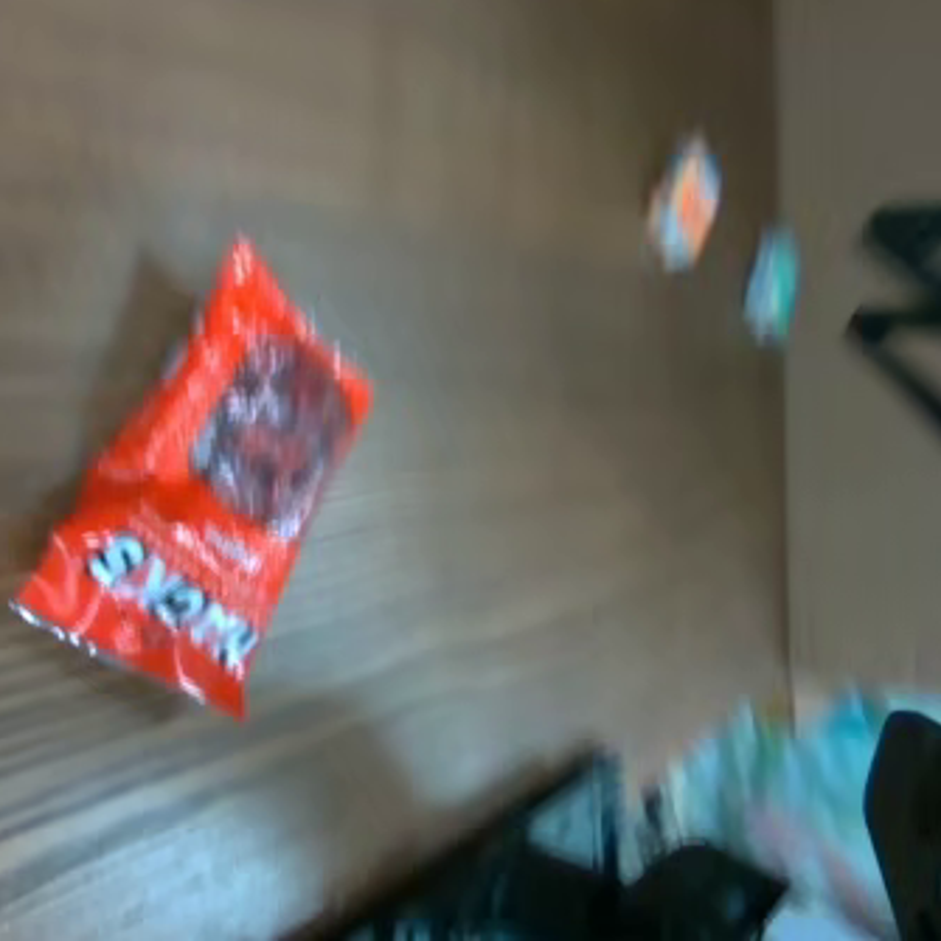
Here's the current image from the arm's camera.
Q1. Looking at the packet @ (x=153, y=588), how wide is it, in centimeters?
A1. Best guess: 8.5 cm.

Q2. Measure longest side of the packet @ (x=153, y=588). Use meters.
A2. 0.155 m.

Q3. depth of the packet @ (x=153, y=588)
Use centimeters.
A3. It's roughly 33.9 cm from the lens.

